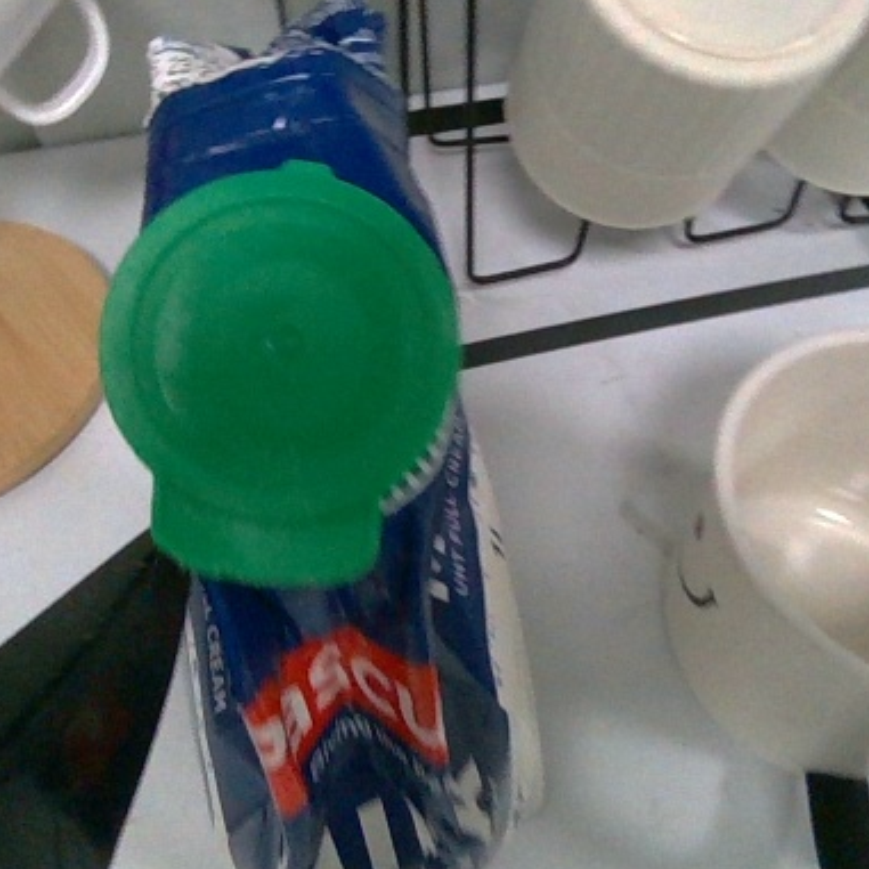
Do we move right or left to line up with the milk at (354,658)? Left.
